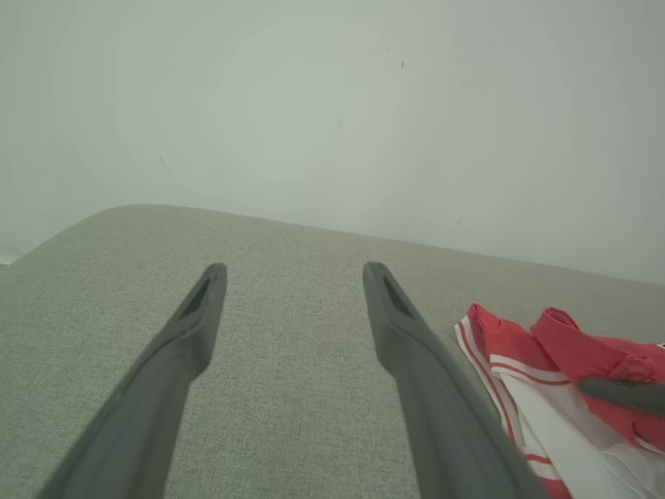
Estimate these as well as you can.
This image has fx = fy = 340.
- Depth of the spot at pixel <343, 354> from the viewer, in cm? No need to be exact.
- 27 centimeters or so.
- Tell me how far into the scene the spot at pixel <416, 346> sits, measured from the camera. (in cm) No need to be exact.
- Around 8 centimeters.
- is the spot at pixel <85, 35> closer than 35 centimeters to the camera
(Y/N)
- N
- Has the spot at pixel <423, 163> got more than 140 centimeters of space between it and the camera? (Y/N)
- N
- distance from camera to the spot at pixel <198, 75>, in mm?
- 560 millimeters.
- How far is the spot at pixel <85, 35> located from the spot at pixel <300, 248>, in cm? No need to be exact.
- Looks like 53 centimeters.
